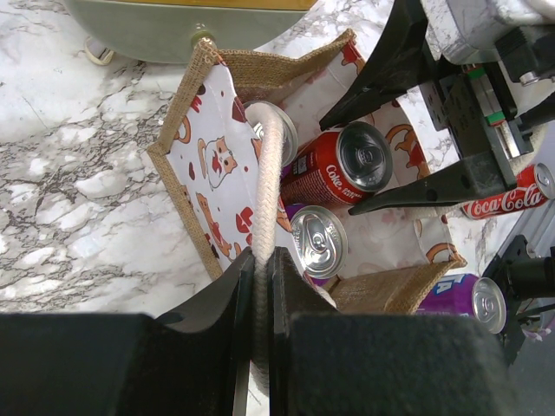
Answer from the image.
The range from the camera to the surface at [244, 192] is 22 centimeters.
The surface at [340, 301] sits 33 centimeters from the camera.
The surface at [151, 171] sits 31 centimeters from the camera.
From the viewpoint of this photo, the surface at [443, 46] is 12 centimeters away.
